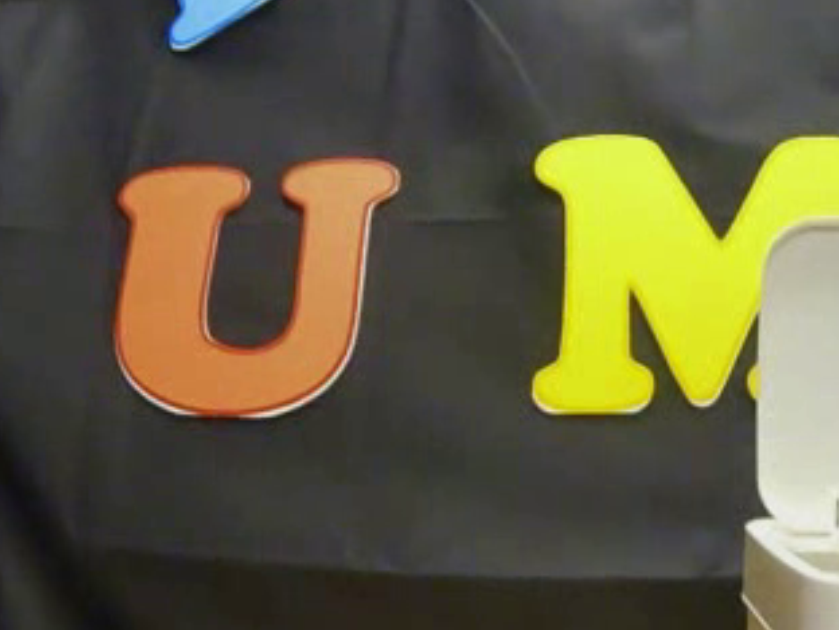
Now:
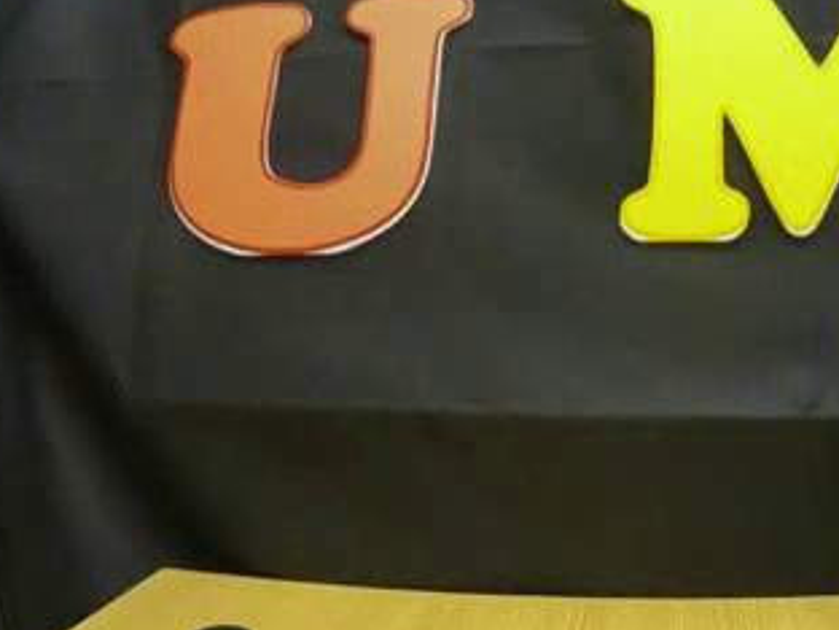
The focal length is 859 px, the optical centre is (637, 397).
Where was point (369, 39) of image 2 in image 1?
[303, 208]
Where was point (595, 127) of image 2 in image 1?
[511, 301]
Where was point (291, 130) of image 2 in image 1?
[229, 295]
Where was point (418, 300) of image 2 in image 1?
[344, 463]
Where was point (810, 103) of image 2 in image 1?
[712, 277]
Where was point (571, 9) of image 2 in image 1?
[491, 183]
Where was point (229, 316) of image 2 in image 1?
[168, 471]
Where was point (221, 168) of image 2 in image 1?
[163, 328]
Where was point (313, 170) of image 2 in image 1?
[248, 336]
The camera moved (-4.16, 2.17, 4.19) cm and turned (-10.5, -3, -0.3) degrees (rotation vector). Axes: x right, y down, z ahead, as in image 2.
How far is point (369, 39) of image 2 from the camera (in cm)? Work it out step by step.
Same point in image 1: (303, 208)
Lens distortion: too large to triangulate
Estimated depth ≈ 72.3 cm
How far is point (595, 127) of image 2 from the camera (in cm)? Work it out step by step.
Same point in image 1: (511, 301)
Lens distortion: too large to triangulate
Estimated depth ≈ 72.9 cm
